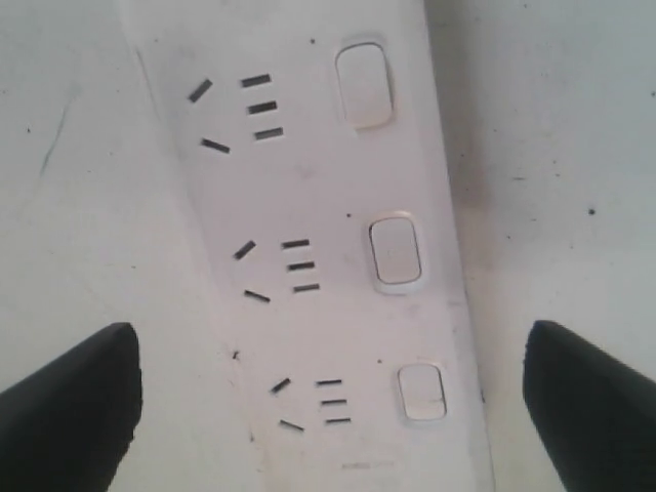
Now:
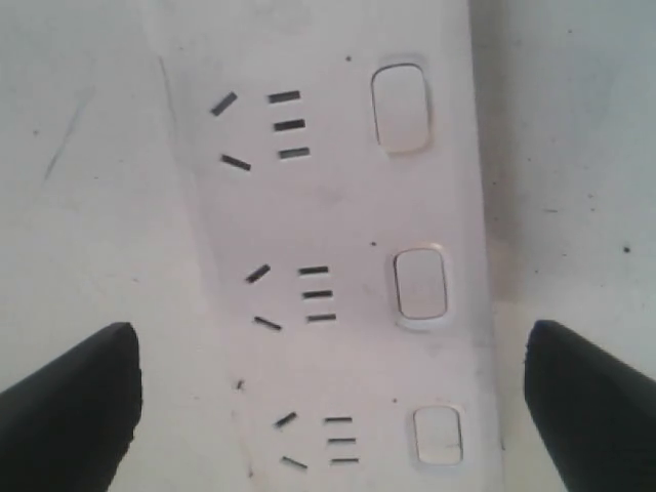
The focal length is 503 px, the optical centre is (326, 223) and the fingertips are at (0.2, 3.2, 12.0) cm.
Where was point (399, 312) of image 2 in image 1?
[377, 278]
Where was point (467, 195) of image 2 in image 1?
[432, 164]
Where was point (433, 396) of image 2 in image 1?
[414, 354]
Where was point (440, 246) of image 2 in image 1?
[410, 214]
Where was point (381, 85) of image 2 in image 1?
[344, 64]
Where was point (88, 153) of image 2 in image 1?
[80, 147]
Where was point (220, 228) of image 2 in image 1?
[206, 209]
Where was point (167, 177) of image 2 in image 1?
[156, 168]
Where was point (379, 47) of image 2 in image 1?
[341, 28]
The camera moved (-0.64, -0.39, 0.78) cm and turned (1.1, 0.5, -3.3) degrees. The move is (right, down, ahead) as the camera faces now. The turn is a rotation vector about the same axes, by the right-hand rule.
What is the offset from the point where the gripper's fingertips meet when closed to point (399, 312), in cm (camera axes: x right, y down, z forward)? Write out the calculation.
In image 1: (377, 278)
Lens distortion: small
Corrected for the turn = (377, 278) rotated by (-1.1, -0.5, 3.3) degrees = (369, 290)
Parallax in x = 369 − 399 = -30 px
Pixels from centre = 369 − 326 = 43 px
Depth = (focal length × move right − pixels from centre × move ahead) ÷ parallax = (503 × (-0.64) − 43 × 0.78) ÷ (-30) = (-321.92 − 33.54) ÷ (-30) = -355.46 ÷ (-30) = 11.8 cm
Right of the camera = (x − centre x) × depth ÷ focal length = (399 − 326) × 11.8 ÷ 503 = 1.7 cm
Down from the camera = (y − centre y) × depth ÷ focal length = (312 − 223) × 11.8 ÷ 503 = 2.1 cm
Offset = (right, down, depth) − fingertips = (1.7, 2.1, 11.8) − (0.2, 3.2, 12.0) = (1.5, -1.1, -0.2) cm
If I closed now, would that point be between the fingertips? maybe
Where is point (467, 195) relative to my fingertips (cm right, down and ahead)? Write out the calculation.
In image 1: (432, 164)
Lens distortion: small
Corrected for the turn = (432, 164) rotated by (-1.1, -0.5, 3.3) degrees = (430, 180)
Parallax in x = 430 − 467 = -37 px
Pixels from centre = 430 − 326 = 104 px
Depth = (focal length × move right − pixels from centre × move ahead) ÷ parallax = (503 × (-0.64) − 104 × 0.78) ÷ (-37) = (-321.92 − 81.12) ÷ (-37) = -403.04 ÷ (-37) = 10.9 cm
Right of the camera = (x − centre x) × depth ÷ focal length = (467 − 326) × 10.9 ÷ 503 = 3.1 cm
Down from the camera = (y − centre y) × depth ÷ focal length = (195 − 223) × 10.9 ÷ 503 = -0.6 cm
Offset = (right, down, depth) − fingertips = (3.1, -0.6, 10.9) − (0.2, 3.2, 12.0) = (2.9, -3.8, -1.1) cm
If I closed now, would that point be between the fingertips? no
